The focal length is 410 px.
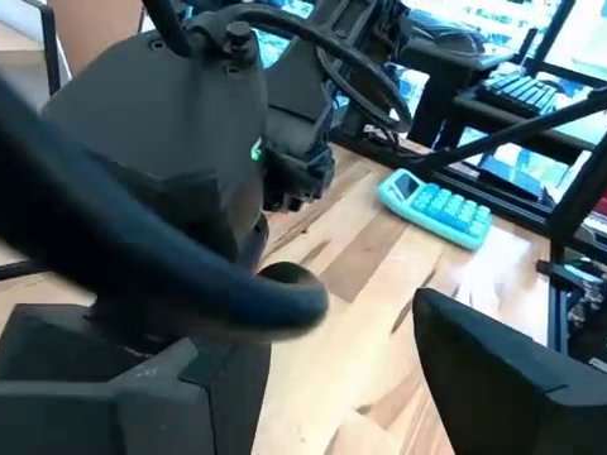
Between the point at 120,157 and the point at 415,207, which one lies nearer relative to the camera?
the point at 120,157

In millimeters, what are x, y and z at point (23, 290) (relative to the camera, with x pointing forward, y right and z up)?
(314, -221, -49)

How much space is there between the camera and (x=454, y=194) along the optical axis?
0.67m

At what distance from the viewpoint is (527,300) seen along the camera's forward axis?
48.4 cm

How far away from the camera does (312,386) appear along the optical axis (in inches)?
12.33

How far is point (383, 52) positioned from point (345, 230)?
0.21 meters

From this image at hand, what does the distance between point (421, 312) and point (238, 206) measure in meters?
0.07

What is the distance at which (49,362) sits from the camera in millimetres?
109

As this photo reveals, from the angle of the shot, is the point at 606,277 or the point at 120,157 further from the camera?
the point at 606,277

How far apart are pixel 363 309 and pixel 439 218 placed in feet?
0.69

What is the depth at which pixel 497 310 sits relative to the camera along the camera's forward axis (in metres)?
0.45

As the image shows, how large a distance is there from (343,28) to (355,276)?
0.794 feet

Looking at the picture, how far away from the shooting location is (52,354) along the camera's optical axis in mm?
109

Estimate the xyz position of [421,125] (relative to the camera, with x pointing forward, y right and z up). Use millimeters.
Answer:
(1174, 335, 290)

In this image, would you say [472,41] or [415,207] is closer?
[415,207]

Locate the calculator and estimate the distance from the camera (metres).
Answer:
[439,207], 0.561 metres

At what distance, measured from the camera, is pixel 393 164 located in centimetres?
70.6

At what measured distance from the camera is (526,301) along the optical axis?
1.577 ft
